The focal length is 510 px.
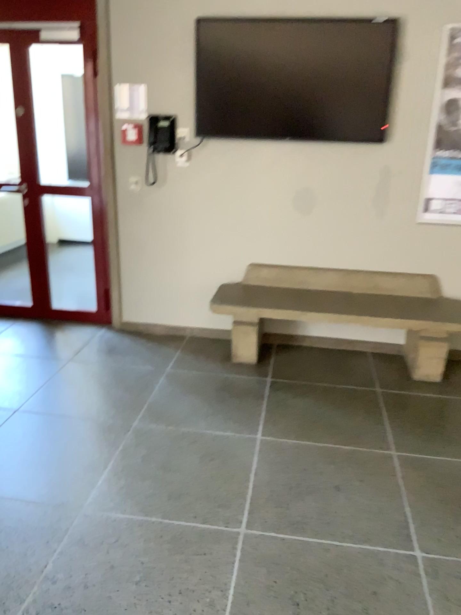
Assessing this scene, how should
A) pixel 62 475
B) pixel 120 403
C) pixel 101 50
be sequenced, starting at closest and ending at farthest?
pixel 62 475
pixel 120 403
pixel 101 50

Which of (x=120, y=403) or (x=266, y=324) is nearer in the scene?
(x=120, y=403)

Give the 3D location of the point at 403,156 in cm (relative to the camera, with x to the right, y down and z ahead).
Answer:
(115, -96, 341)

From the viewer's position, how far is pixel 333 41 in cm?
319

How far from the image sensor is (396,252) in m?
3.61

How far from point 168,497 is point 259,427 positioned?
71cm

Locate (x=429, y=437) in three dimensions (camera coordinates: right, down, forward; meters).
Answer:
(1.07, 0.73, 2.74)

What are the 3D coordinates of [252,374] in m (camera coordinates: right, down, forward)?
(0.15, 0.49, 3.42)

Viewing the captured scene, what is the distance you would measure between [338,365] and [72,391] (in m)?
1.77

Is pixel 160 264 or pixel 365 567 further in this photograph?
pixel 160 264

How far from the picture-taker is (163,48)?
3445 millimetres

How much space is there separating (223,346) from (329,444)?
4.50ft

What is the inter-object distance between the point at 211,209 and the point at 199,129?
0.55 m

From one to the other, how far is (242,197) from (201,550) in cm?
242

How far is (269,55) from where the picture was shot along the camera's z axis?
3287mm

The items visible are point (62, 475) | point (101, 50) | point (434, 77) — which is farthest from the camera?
point (101, 50)

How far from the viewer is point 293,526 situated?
2.11 m

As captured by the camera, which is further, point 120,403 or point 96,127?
point 96,127

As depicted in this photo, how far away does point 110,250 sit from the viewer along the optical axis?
3.97 metres

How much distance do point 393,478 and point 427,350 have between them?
3.60ft

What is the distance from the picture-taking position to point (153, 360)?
3.58m

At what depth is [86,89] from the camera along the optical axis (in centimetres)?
366

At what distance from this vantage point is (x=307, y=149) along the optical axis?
3492 millimetres
